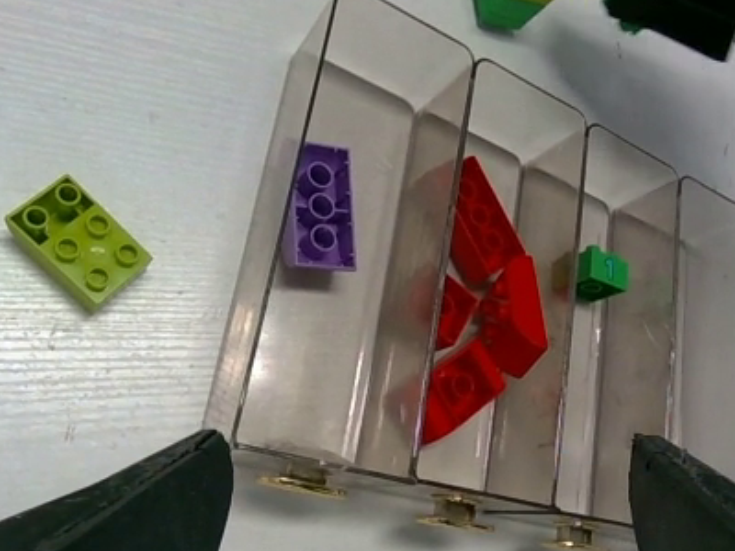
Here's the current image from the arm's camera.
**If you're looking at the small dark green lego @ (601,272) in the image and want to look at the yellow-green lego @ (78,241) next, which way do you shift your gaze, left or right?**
left

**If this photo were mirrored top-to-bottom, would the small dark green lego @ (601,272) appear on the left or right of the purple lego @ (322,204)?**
right

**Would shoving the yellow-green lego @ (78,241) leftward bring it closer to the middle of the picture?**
no

